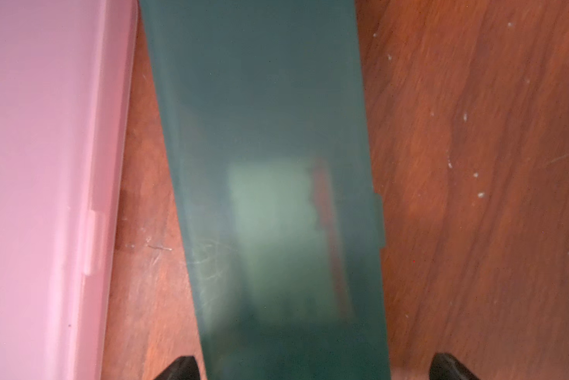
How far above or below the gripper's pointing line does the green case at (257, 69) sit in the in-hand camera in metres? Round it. Up 0.09 m
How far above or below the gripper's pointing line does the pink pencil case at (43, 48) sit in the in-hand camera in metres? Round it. Up 0.10 m
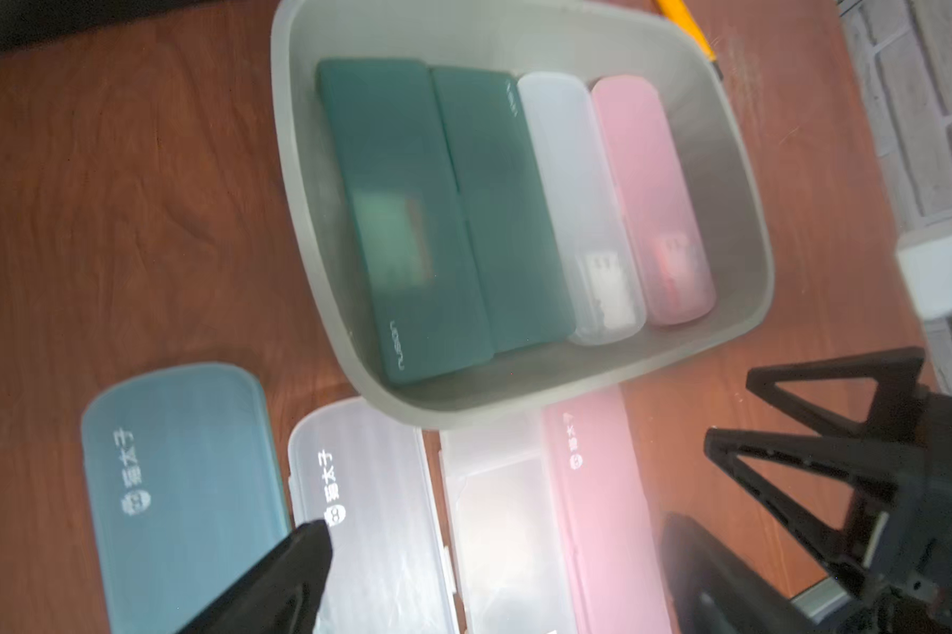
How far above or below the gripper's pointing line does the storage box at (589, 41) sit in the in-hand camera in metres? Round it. Up 0.15 m
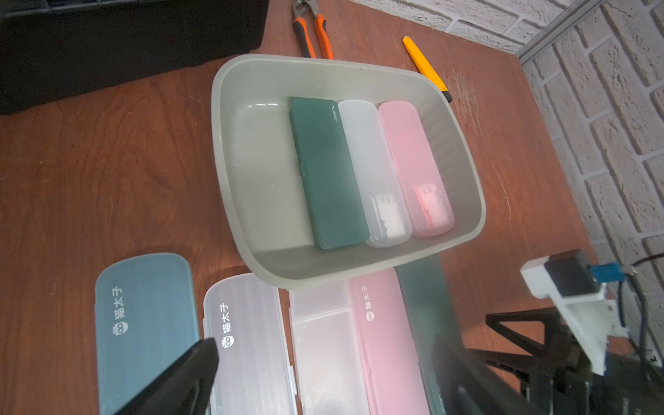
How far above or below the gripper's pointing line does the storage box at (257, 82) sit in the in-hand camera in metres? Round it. Up 0.09 m
